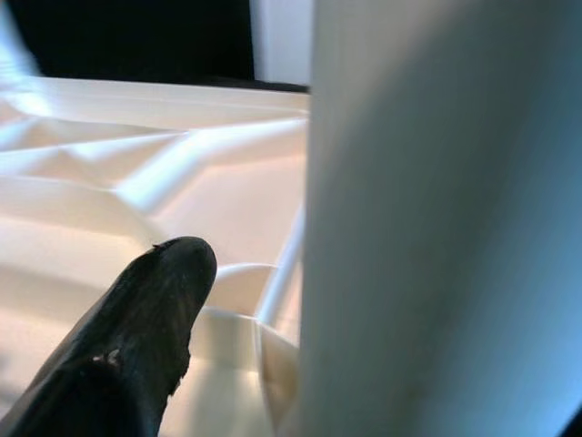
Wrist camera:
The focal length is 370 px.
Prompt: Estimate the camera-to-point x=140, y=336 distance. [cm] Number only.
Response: 6.3

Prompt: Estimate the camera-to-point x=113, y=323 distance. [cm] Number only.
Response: 6.2

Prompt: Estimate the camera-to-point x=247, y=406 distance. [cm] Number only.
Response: 11.4

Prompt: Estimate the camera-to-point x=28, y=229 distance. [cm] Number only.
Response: 20.4

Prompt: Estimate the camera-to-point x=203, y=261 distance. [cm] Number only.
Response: 9.5

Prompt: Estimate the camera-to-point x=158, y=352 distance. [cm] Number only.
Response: 6.7

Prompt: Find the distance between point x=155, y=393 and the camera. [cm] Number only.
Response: 6.5

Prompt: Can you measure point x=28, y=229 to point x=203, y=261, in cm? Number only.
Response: 16.5

